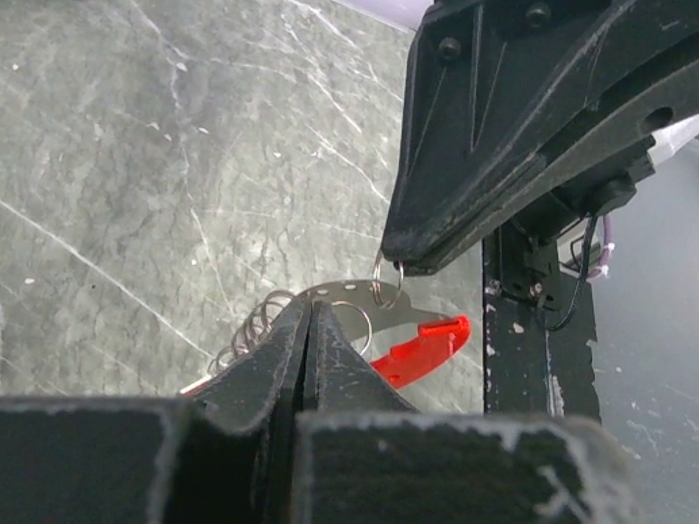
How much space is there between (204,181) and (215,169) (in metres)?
0.016

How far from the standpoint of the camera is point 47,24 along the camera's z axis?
0.441m

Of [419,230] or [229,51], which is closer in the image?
[419,230]

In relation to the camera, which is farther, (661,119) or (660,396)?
(660,396)

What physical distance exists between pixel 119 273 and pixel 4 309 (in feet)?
0.239

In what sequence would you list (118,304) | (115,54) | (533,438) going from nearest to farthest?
1. (533,438)
2. (118,304)
3. (115,54)

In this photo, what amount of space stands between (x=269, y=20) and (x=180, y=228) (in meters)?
0.280

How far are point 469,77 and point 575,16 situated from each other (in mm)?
33

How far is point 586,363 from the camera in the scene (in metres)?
0.487

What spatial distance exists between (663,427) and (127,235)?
49.1 cm

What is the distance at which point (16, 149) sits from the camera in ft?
1.244

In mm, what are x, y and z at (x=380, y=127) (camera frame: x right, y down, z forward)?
(31, -137, 538)

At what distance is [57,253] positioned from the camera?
356 millimetres

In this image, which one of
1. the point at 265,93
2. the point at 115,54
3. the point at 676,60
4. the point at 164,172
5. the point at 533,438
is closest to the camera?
the point at 533,438

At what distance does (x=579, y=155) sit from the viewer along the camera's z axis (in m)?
0.145

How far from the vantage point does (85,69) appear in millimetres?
435

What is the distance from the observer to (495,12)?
6.11 inches

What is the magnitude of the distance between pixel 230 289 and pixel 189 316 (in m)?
0.037

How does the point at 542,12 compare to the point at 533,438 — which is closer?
the point at 533,438

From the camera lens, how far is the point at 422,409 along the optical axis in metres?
0.407

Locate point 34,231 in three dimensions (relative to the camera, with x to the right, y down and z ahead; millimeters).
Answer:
(-217, -21, 357)

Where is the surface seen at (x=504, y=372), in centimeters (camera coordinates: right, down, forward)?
(13.1, 9.3, 45.2)

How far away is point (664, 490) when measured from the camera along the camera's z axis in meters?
0.456
